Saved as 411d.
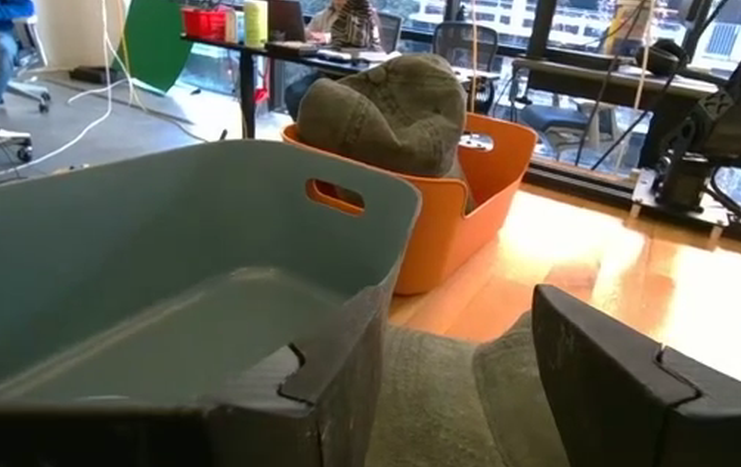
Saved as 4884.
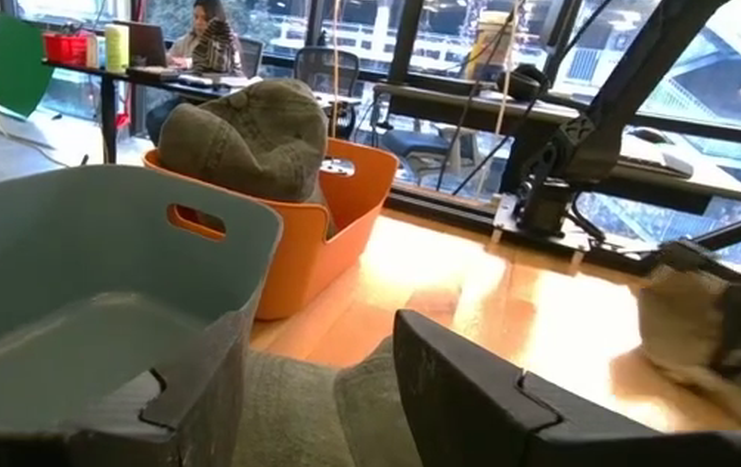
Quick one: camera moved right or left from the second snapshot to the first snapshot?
Left.
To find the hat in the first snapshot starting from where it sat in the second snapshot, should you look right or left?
Right.
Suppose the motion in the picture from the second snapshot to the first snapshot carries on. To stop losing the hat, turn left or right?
Right.
